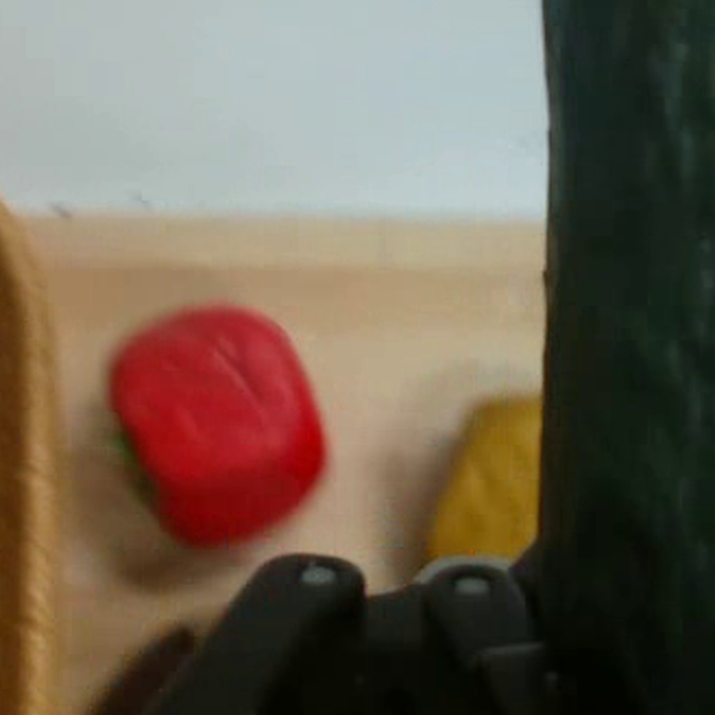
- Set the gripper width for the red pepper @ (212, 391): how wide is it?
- 5.8 cm.
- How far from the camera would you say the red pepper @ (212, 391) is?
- 41.3 cm.
